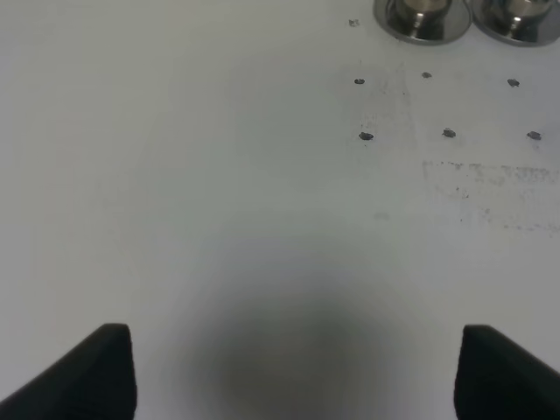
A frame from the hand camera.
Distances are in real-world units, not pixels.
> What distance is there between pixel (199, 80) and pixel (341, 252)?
207 mm.
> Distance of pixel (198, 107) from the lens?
448 mm.
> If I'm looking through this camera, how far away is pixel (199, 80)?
467 mm.
